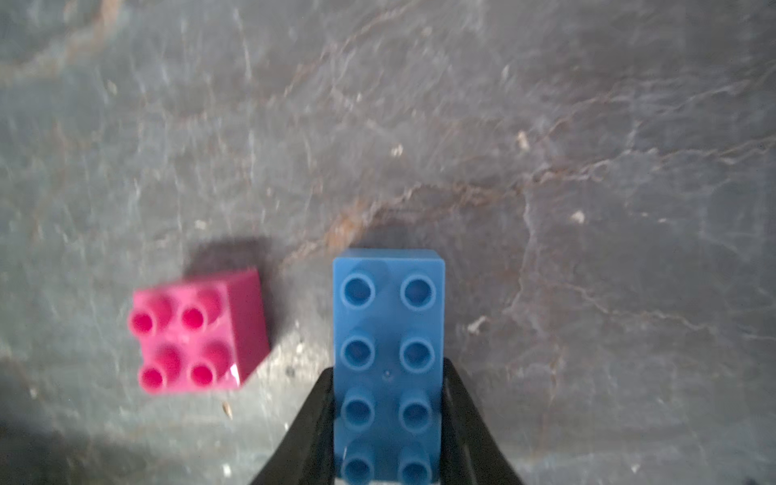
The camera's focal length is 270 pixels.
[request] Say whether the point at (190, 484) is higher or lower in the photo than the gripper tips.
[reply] In the photo, the point at (190, 484) appears lower than the gripper tips.
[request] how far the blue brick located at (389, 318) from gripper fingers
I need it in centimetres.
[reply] 3.4 centimetres from the fingertips.
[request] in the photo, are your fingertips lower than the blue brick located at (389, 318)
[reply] Yes.
